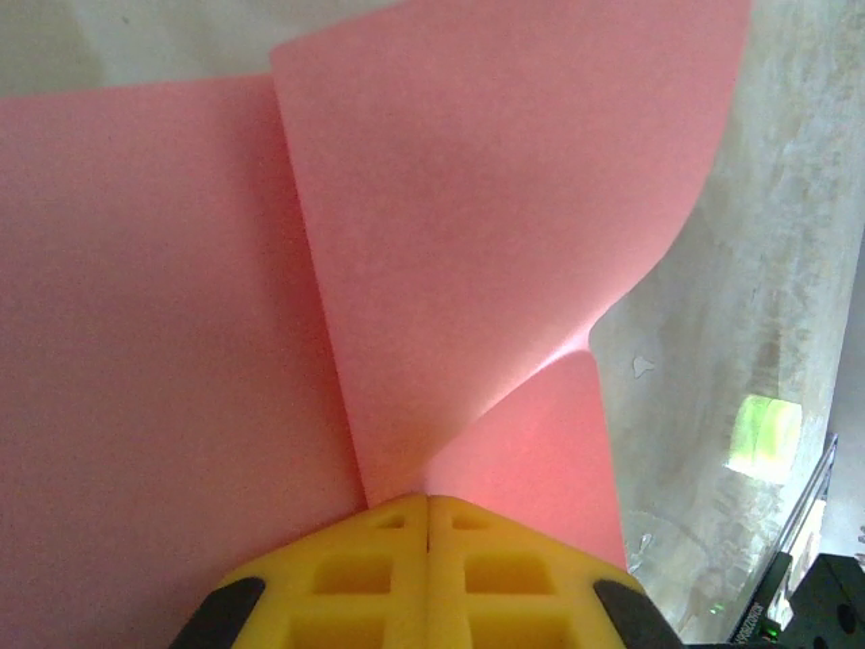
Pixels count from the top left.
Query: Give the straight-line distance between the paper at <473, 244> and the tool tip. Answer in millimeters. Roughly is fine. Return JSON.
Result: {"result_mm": 49}
